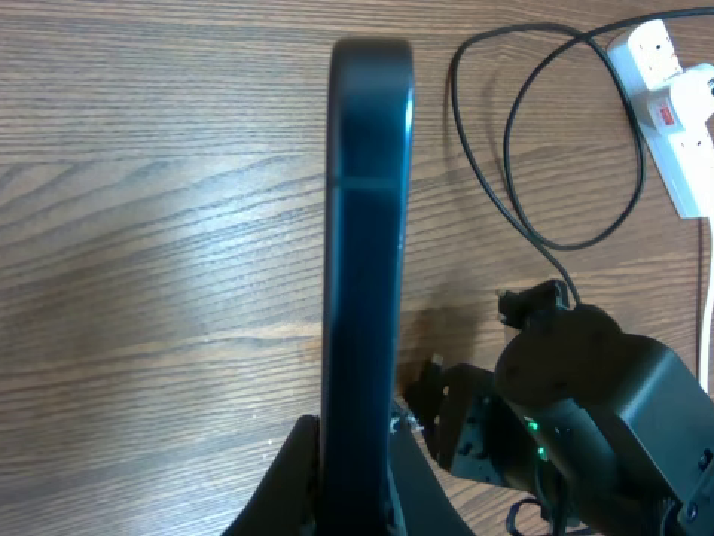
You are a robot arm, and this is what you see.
Operator: what depth is the surface at column 23, row 256 at
Measure in mm. No need to be exact.
Robot: 281mm
Operator: What's the depth to the surface at column 588, row 140? Measure in mm. No need to be exact.
Robot: 483mm
Operator: Which is nearer in depth, the surface at column 298, row 447 or the surface at column 15, row 116?
Robot: the surface at column 298, row 447
Operator: I'm checking: the surface at column 142, row 428 further than 390mm from the camera? Return a boolean.
Robot: false
Operator: Please verify whether the lens is less than 500mm from the surface at column 259, row 414. Return a boolean.
Robot: true
Operator: How far away does the surface at column 150, row 506 sit from the point where this was shot? Measure in mm. No need to be exact.
Robot: 313mm
